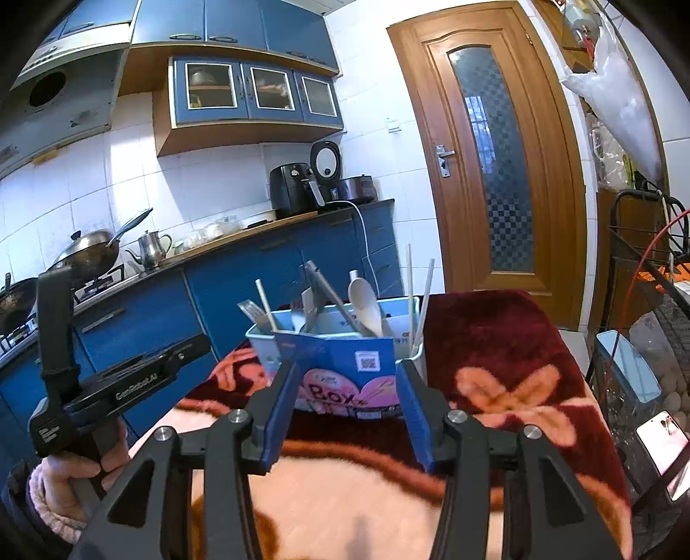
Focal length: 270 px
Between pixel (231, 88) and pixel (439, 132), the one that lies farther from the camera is pixel (439, 132).
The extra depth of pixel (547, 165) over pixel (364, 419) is 62.1 cm.
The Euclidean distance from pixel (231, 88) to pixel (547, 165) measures 155.5 cm.
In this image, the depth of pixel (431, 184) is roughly 131.3 cm.
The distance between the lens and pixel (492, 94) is 88.2 cm.
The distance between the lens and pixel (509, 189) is 107.7 cm.
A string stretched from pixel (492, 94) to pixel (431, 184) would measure 65.1 cm.
